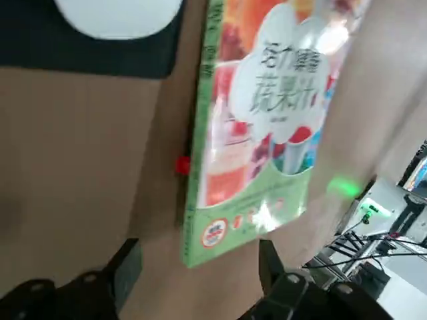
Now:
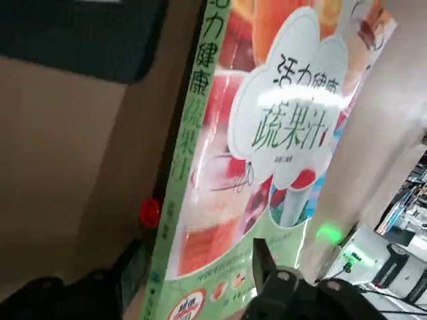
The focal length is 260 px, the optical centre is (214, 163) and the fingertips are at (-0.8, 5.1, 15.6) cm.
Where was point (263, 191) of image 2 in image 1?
[264, 145]
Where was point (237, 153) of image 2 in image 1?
[239, 118]
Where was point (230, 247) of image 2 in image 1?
[242, 188]
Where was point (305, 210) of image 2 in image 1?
[305, 160]
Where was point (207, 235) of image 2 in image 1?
[224, 178]
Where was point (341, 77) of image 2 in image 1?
[323, 48]
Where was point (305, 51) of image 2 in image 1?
[285, 35]
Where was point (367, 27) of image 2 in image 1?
[343, 3]
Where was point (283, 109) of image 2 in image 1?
[273, 81]
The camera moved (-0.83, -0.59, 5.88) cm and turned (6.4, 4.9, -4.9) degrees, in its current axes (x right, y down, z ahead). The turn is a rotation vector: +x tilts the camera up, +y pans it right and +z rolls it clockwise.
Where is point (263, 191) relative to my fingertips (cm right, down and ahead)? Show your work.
In image 1: (264, 145)
Lens distortion: small
With the camera's turn undone = (264, 145) rotated by (-6.4, -4.9, 4.9) degrees = (241, 177)
Parallax in x = 241 - 263 = -22 px
Pixels from centre = 241 - 214 = 27 px
Depth = (focal length · move right - pixels from centre · move ahead) / parallax = (260 · (-0.83) - 27 · 5.88) / (-22) = (-215.8 - 158.76) / (-22) = -374.56 / (-22) = 17.0 cm
Right of the camera = (x - centre x) · depth / focal length = (263 - 214) · 17.0 / 260 = 3.2 cm
Down from the camera = (y - centre y) · depth / focal length = (191 - 163) · 17.0 / 260 = 1.8 cm
Offset = (right, down, depth) - fingertips = (3.2, 1.8, 17.0) - (-0.8, 5.1, 15.6) = (4.0, -3.3, 1.4) cm
Between the fingers? no
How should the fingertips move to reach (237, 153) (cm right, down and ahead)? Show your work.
In image 1: (239, 118)
Lens distortion: small
With the camera's turn undone = (239, 118) rotated by (-6.4, -4.9, 4.9) degrees = (219, 149)
Parallax in x = 219 - 237 = -18 px
Pixels from centre = 219 - 214 = 5 px
Depth = (focal length · move right - pixels from centre · move ahead) / parallax = (260 · (-0.83) - 5 · 5.88) / (-18) = (-215.8 - 29.4) / (-18) = -245.2 / (-18) = 13.6 cm
Right of the camera = (x - centre x) · depth / focal length = (237 - 214) · 13.6 / 260 = 1.2 cm
Down from the camera = (y - centre y) · depth / focal length = (153 - 163) · 13.6 / 260 = -0.5 cm
Offset = (right, down, depth) - fingertips = (1.2, -0.5, 13.6) - (-0.8, 5.1, 15.6) = (2.0, -5.6, -2.0) cm
Between the fingers? no
